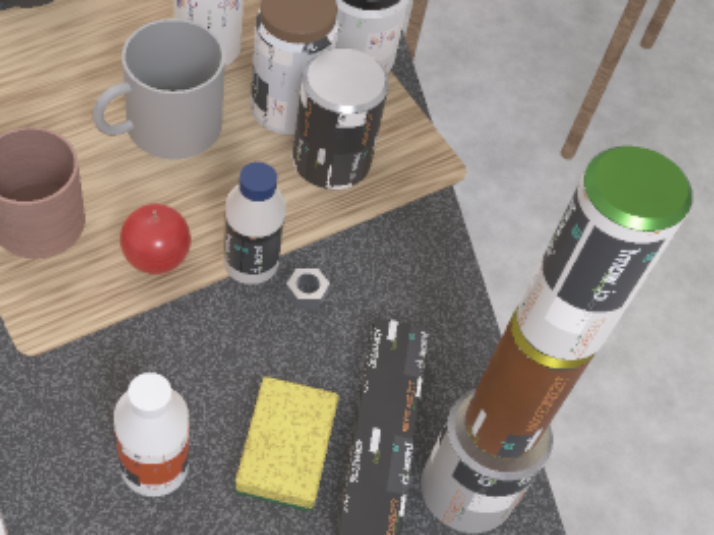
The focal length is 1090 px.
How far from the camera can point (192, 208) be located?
0.989 meters

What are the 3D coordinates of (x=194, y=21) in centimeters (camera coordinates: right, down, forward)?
(-15.3, -23.0, 103.3)

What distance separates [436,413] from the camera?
905mm

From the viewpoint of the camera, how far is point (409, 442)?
847mm

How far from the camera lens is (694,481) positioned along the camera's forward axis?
1907mm

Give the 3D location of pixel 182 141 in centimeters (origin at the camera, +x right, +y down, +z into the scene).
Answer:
(-16.0, -11.6, 100.0)

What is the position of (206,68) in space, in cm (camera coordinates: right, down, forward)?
(-14.1, -18.7, 103.2)

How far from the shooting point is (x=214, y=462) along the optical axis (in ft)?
2.795

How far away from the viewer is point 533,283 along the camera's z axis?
63.8cm

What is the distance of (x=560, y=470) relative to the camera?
1.883 m

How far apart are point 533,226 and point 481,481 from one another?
4.743ft

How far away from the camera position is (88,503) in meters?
0.817

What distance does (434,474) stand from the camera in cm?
82.0
